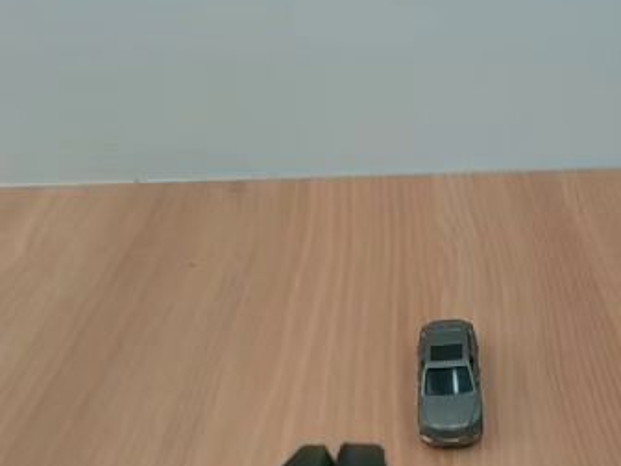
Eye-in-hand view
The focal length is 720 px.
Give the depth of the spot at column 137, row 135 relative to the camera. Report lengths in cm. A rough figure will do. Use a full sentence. In this image, the depth of the spot at column 137, row 135 is roughly 49 centimeters.
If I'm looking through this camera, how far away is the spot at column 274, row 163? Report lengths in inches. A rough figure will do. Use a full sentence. The spot at column 274, row 163 sits 19 inches from the camera.
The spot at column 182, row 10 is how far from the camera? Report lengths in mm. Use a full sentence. Along the camera's viewing axis, the spot at column 182, row 10 is 446 millimeters out.
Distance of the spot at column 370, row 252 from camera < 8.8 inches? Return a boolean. false
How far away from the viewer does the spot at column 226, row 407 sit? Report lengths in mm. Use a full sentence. In this image, the depth of the spot at column 226, row 407 is roughly 314 millimeters.
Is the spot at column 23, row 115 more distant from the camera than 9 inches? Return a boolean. true
